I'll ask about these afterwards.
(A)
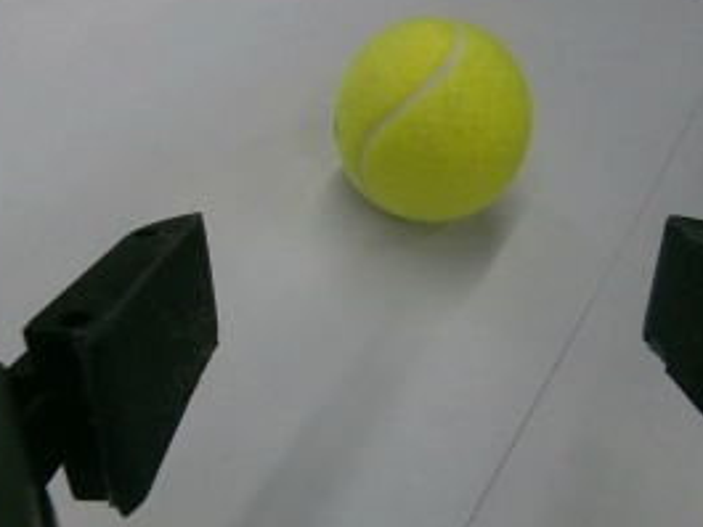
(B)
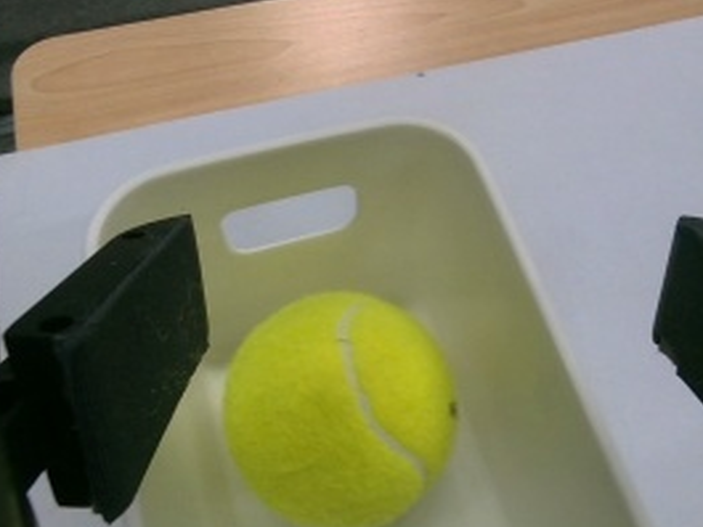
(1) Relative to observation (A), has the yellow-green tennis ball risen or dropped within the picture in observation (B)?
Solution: dropped
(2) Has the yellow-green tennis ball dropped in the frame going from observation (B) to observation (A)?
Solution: no
